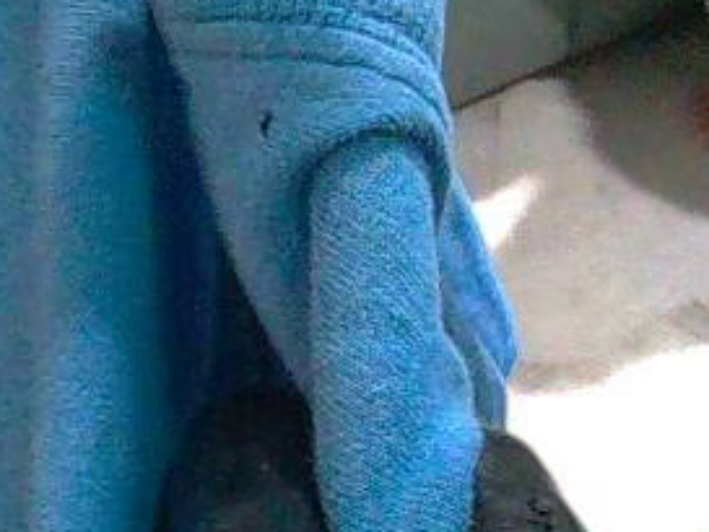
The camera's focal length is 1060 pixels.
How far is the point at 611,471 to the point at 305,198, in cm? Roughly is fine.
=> ~90 cm
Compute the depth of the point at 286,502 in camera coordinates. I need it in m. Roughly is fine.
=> 0.07 m, roughly.
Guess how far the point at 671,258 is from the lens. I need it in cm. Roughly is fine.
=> Its depth is about 109 cm.
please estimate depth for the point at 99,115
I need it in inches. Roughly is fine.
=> Maybe 4 in.
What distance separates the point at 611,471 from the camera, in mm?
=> It's roughly 928 mm from the lens.
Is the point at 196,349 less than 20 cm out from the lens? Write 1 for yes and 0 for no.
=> 1
